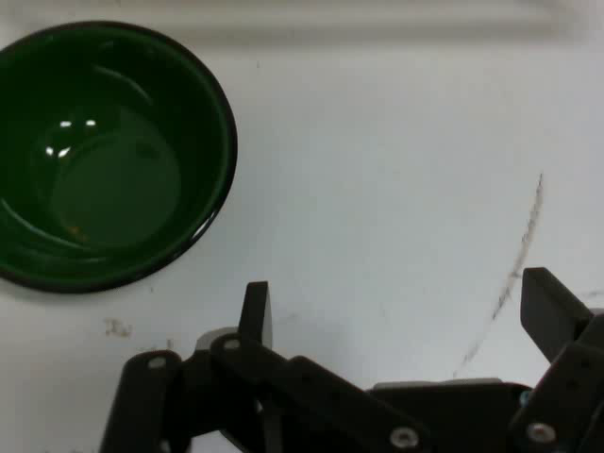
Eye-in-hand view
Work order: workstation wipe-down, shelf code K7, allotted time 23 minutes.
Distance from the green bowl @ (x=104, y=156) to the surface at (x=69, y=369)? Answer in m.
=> 0.121m
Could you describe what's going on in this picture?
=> A black robotic gripper is open above a white, scuffed surface. A shiny green bowl with a dark rim sits at the upper left, partly cut off by the edge of the photo.
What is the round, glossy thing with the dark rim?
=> A green bowl
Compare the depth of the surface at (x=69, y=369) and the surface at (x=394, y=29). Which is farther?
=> The surface at (x=394, y=29) is the more distant one.
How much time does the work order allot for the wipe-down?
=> 23 minutes
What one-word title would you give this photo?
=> Gripper
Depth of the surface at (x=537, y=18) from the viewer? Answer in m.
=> 0.393m or so.
